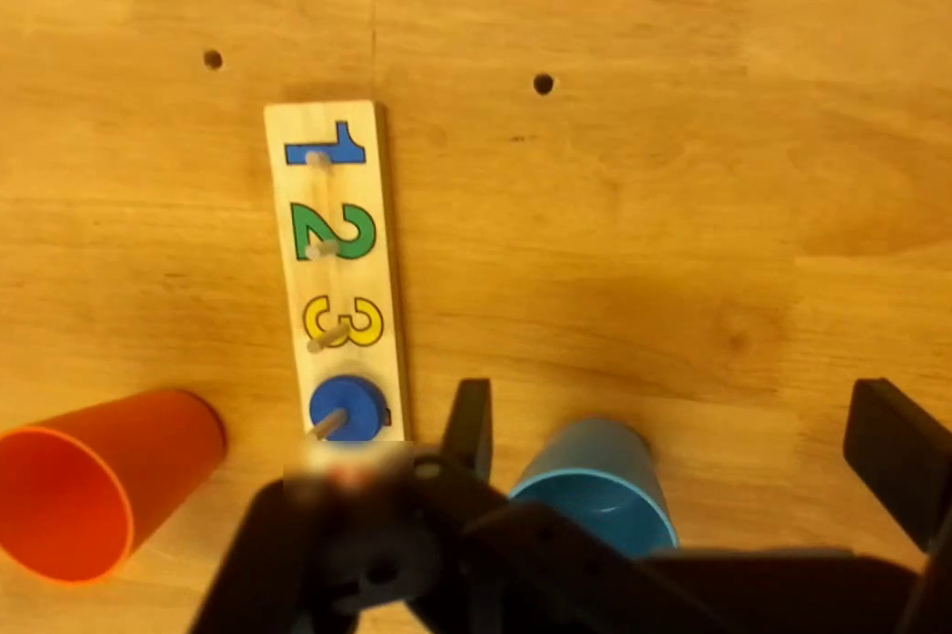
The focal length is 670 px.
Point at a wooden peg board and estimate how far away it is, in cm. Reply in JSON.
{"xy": [336, 271], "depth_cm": 32.9}
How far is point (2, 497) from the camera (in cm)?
31.1
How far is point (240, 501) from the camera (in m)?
0.383
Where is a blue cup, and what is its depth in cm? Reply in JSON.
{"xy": [598, 472], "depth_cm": 26.3}
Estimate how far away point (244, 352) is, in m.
0.359
